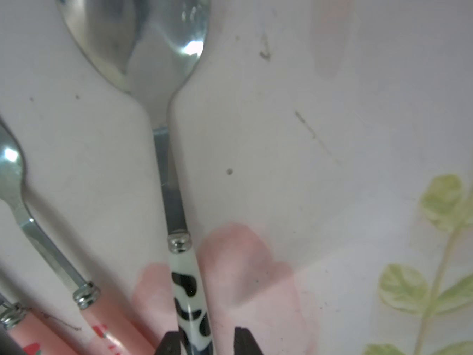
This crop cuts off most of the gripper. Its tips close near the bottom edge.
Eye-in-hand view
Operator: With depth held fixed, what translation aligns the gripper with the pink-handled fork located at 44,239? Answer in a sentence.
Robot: Pointing the fingers straight at the pink-handled fork located at 44,239 calls for a shift of 62 millimeters to the left and 37 millimeters up.
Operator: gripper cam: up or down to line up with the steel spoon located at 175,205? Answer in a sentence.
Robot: Pointing the TCP at the steel spoon located at 175,205 means moving it in the image up.
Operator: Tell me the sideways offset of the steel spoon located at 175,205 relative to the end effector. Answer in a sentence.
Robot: The off-center distance of the steel spoon located at 175,205 from the gripper centerline is 11 millimeters to the left.
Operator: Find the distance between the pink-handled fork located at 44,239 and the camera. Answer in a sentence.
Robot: In this image, the depth of the pink-handled fork located at 44,239 is roughly 91 millimeters.
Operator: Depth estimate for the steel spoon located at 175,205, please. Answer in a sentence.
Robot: The distance from the camera to the steel spoon located at 175,205 is 87 millimeters.
